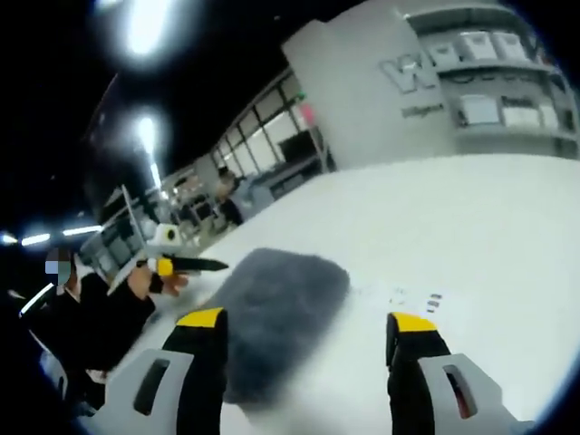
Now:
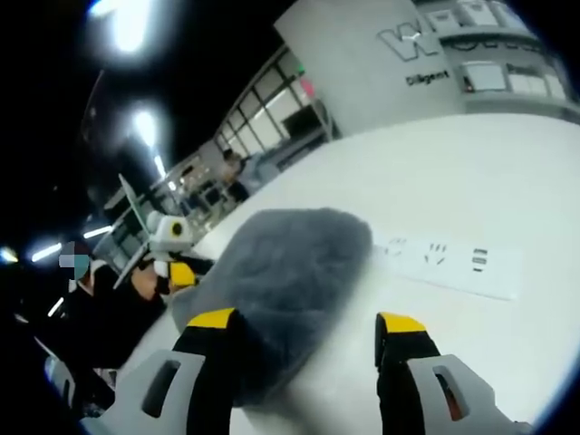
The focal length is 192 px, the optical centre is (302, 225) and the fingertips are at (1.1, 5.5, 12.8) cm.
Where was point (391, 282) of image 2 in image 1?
[361, 320]
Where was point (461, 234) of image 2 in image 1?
[431, 278]
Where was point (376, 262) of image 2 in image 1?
[351, 302]
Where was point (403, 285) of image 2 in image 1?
[370, 326]
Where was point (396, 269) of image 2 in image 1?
[366, 309]
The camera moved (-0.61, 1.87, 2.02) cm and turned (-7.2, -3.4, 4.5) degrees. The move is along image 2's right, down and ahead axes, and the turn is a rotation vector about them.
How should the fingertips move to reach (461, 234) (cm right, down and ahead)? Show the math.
Match in image 1: (431, 278)
Lens distortion: too large to triangulate
Depth: about 15.2 cm
Right of the camera: about 16.9 cm
Down from the camera: about 0.9 cm
Offset = (right, down, depth) - fingertips = (16.9, 0.9, 15.2) - (1.1, 5.5, 12.8) = (15.8, -4.6, 2.4) cm
Would closing now pinch that exact spot? no
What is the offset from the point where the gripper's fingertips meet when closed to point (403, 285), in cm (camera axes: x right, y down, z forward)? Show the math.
Match in image 1: (370, 326)
Lens distortion: too large to triangulate
Depth: about 15.4 cm
Right of the camera: about 9.4 cm
Down from the camera: about 5.6 cm
Offset = (right, down, depth) - fingertips = (9.4, 5.6, 15.4) - (1.1, 5.5, 12.8) = (8.3, 0.1, 2.6) cm
Would closing now pinch that exact spot? no
